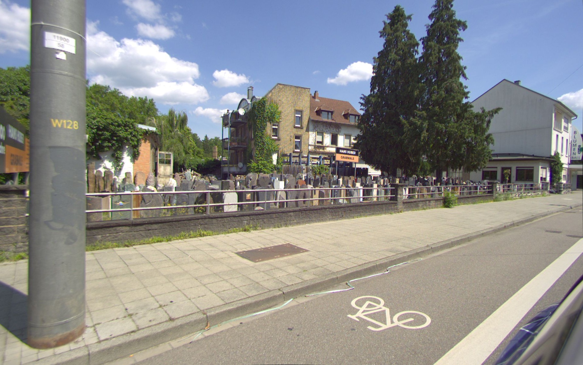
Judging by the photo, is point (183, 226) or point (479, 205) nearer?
point (183, 226)

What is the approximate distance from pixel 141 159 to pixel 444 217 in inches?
582

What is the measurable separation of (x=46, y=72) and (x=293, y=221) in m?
6.13

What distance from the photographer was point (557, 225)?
9818mm

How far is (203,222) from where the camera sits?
20.4ft

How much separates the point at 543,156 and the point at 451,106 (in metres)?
16.6

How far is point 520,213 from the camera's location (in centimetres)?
1206

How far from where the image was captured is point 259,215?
7.11 m

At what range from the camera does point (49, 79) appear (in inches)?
93.7

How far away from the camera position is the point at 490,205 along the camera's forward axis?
1476 centimetres

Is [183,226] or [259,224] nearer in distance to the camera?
[183,226]

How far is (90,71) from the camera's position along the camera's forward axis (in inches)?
104

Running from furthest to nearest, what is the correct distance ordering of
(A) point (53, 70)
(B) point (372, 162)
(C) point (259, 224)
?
(B) point (372, 162) > (C) point (259, 224) > (A) point (53, 70)

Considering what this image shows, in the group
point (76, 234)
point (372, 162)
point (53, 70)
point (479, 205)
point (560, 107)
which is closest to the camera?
point (53, 70)

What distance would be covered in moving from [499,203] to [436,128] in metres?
7.78

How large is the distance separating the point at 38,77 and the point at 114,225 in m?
3.33

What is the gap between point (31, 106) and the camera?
11296 millimetres

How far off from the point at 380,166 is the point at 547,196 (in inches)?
554

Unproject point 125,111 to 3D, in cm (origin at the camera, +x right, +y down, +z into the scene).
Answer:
(-4202, -1688, 7830)

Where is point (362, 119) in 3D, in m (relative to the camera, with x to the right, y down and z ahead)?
(7.28, -5.61, 29.35)

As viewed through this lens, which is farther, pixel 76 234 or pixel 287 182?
pixel 287 182

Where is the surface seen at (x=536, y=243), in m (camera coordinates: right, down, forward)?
(5.86, 1.45, 7.08)

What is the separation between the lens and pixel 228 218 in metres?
6.59
